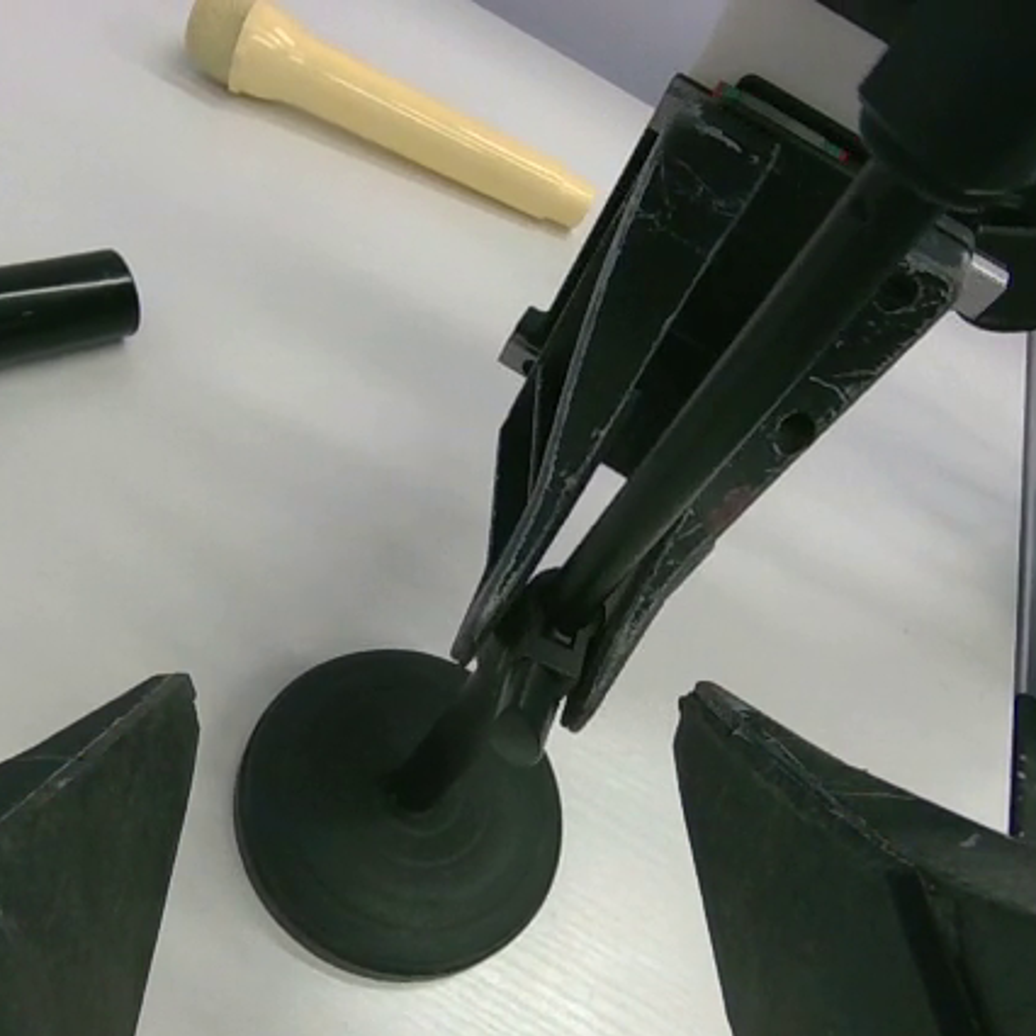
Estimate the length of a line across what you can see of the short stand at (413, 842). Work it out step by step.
Physical size: about 11.0 cm
Opposite edges: (281, 696), (505, 943)
Size in pixels = sqrt((505 - 281)^2 + (943 - 696)^2) = 333 px
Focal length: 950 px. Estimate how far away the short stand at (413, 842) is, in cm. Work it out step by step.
Depth = focal length * physical size / size in pixels = 950 * 11.0 / 333 = 31.4 cm
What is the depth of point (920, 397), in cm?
57.2
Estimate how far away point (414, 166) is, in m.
0.532
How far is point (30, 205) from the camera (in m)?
0.427
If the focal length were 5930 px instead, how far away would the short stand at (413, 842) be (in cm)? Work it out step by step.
Depth = focal length * physical size / size in pixels = 5930 * 11.0 / 333 = 195.9 cm
